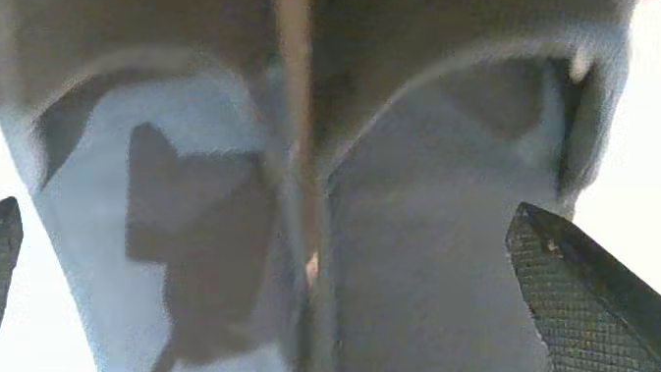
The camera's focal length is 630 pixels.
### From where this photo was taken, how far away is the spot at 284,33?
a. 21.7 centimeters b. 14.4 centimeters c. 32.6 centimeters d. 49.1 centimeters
a

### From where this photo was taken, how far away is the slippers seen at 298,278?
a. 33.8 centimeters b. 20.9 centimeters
b

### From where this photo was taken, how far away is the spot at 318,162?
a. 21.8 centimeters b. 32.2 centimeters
a

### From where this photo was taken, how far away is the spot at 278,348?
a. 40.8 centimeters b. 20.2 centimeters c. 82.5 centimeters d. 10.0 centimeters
b

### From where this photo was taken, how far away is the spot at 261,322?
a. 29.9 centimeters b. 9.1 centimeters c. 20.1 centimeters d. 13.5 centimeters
c

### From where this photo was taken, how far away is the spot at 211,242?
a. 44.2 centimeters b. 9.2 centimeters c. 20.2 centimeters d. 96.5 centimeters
c

